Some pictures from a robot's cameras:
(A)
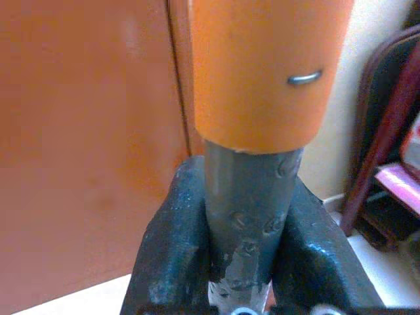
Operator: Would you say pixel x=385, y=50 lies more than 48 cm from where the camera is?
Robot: Yep.
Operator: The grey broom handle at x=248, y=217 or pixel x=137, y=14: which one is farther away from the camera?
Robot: pixel x=137, y=14
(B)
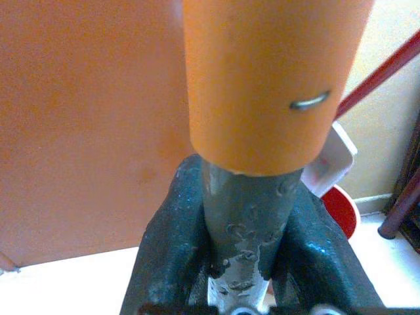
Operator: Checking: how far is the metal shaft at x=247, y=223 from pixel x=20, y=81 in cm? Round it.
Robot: 58
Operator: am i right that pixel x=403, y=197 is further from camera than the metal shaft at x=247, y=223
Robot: Yep.
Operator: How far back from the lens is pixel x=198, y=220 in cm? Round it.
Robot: 6
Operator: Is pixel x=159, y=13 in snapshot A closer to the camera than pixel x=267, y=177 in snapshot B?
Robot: Nope.
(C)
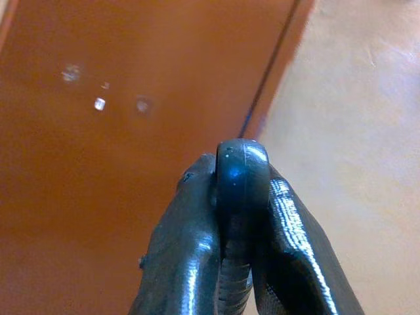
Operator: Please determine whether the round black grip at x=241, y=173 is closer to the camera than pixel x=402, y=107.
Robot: Yep.
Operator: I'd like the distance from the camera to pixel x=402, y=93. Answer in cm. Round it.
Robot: 52
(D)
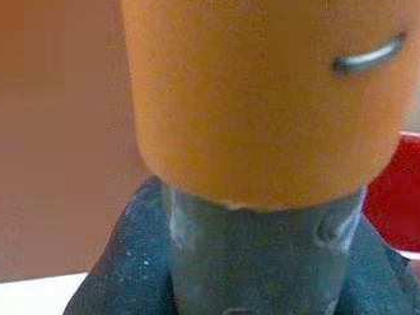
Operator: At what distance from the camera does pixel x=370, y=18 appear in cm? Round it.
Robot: 5
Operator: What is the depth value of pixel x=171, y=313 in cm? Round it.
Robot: 6
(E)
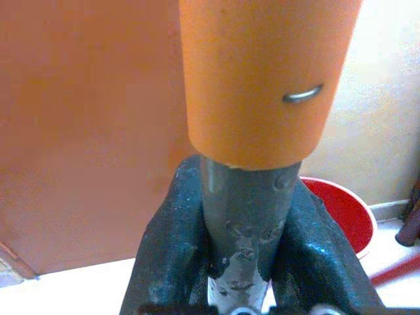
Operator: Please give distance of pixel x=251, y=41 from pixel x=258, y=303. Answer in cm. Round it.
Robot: 7
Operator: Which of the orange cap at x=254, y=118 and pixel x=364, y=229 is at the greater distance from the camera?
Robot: pixel x=364, y=229
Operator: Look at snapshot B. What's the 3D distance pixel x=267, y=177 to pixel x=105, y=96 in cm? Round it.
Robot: 55
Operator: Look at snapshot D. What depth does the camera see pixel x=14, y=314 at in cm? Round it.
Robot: 95
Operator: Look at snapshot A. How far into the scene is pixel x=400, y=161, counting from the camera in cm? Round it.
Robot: 71
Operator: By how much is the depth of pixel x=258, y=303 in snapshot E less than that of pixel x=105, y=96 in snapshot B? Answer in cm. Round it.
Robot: 46
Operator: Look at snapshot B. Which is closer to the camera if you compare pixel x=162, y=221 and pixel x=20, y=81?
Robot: pixel x=162, y=221
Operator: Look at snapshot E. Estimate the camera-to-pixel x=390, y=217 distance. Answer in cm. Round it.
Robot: 93
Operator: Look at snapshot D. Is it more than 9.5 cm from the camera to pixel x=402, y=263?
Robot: Nope.
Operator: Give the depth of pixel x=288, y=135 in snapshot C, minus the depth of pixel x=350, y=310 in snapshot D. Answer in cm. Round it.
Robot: 52
